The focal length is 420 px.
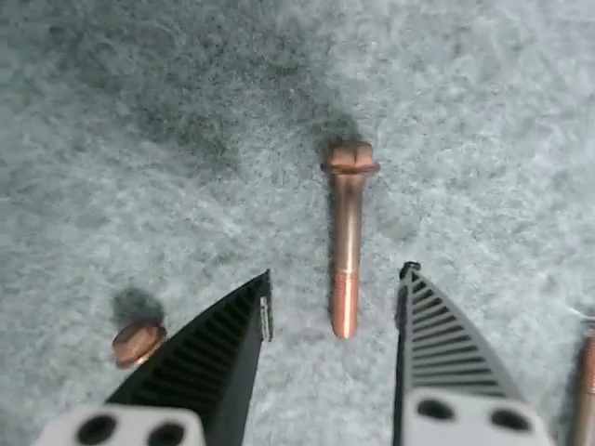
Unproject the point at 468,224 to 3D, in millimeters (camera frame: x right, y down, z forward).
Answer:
(64, 1, 160)

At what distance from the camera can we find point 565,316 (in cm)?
17.0

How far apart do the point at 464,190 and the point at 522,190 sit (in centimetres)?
2.2

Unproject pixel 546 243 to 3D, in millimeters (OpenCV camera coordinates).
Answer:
(96, 9, 163)

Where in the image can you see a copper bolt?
(345,240)

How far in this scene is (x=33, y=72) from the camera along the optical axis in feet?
0.46

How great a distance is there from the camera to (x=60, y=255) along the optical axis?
5.95 inches

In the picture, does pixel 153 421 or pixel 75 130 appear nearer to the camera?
pixel 153 421

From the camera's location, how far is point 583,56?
5.93 inches

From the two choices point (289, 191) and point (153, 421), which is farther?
point (289, 191)

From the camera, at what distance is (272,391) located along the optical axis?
0.552 feet

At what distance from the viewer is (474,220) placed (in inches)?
6.28

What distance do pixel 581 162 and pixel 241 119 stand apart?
12.7 cm

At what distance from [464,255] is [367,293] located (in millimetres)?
40

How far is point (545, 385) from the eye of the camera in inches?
6.93

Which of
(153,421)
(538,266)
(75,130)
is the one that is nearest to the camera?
(153,421)

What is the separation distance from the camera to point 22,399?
16.2 cm

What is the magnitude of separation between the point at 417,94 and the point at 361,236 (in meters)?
0.06
